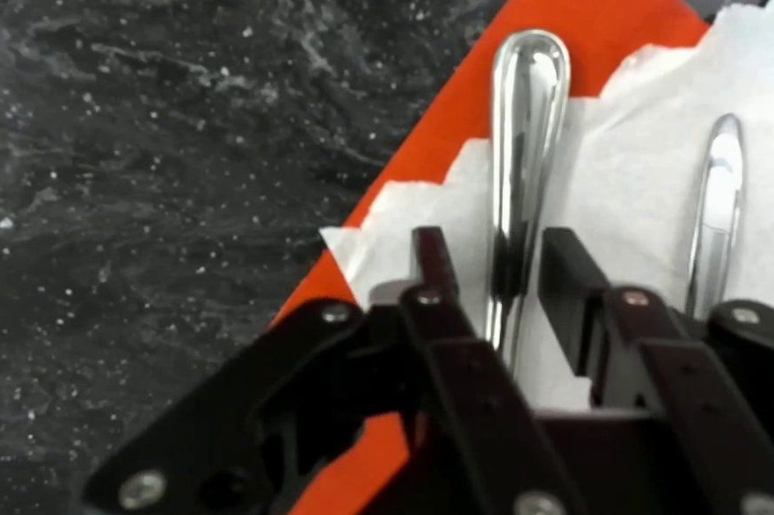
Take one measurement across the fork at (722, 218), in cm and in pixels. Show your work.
Real size ≈ 1.3 cm
Endpoints: (697, 214), (739, 221)
Size in pixels = √((739 − 697)² + (221 − 214)²) = 43 px
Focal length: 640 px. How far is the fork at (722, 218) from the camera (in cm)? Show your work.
Depth = focal length × real size ÷ size in pixels = 640 × 1.3 ÷ 43 = 19.3 cm
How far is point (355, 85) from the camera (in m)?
0.18
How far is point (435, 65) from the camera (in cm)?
17.9
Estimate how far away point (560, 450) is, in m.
0.09
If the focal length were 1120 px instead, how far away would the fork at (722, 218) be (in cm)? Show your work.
Depth = focal length × real size ÷ size in pixels = 1120 × 1.3 ÷ 43 = 33.9 cm
